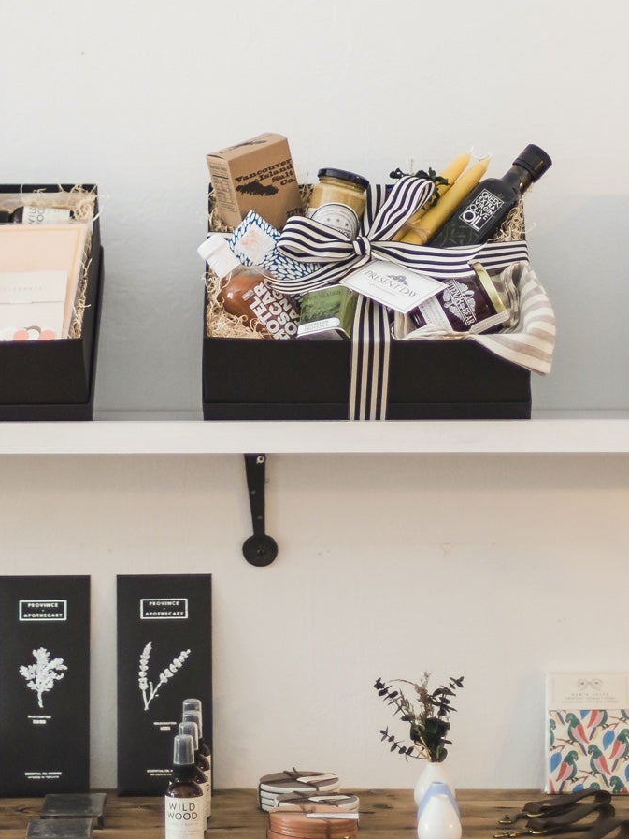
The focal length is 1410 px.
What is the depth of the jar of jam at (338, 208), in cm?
185.7
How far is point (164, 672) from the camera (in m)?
2.000
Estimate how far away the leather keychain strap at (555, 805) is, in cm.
183.3
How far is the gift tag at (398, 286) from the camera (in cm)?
176.4
